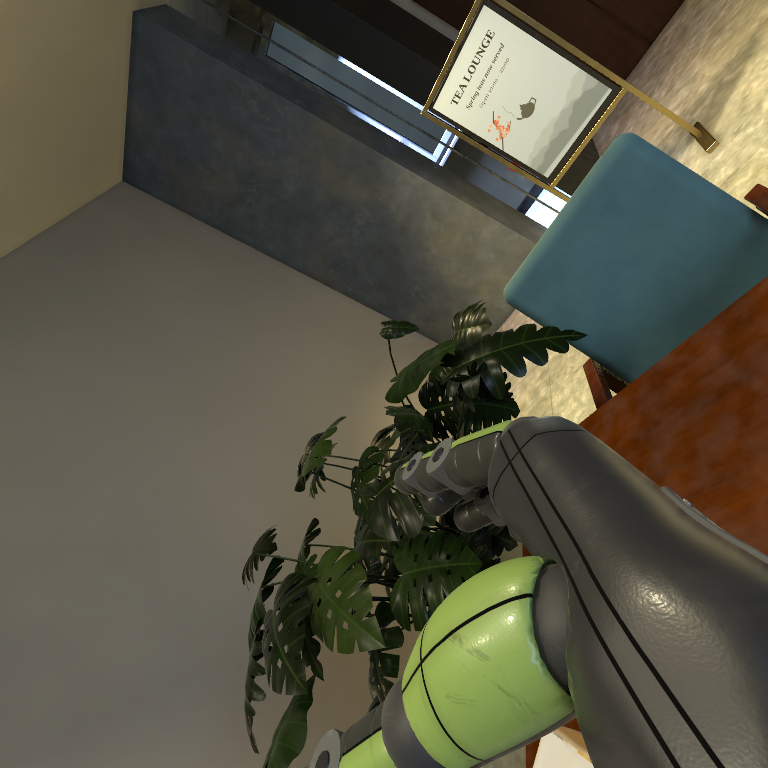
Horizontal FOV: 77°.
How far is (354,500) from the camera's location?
1.336 meters

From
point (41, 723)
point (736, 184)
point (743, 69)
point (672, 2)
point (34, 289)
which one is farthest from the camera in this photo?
point (672, 2)

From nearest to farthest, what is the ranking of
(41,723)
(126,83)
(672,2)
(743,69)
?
(41,723) < (743,69) < (126,83) < (672,2)

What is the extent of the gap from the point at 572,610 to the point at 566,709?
20 mm

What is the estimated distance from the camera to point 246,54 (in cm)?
332.3

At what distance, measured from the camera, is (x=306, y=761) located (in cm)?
203.1

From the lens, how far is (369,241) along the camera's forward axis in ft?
12.208

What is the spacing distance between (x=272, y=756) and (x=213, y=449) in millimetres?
1976

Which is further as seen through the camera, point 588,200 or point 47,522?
point 47,522

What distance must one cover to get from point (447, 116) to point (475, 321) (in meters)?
1.880

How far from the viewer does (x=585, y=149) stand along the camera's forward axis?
3623 millimetres

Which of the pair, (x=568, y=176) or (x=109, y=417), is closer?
(x=109, y=417)

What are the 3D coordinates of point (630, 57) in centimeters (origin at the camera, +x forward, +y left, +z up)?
(380.3, -194.2, 257.2)

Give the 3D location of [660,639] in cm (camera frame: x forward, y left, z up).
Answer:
(6.7, -3.8, -3.5)

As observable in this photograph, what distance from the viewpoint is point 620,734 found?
0.214 feet

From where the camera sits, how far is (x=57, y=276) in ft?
9.768

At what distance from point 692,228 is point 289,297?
10.159ft

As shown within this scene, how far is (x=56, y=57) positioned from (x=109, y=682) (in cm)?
307.1

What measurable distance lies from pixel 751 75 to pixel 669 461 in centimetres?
264.7

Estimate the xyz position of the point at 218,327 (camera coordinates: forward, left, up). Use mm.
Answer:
(3284, 1126, 384)

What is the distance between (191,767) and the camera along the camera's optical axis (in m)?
1.865

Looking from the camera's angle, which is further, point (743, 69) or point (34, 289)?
point (34, 289)

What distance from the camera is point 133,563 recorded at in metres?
2.203
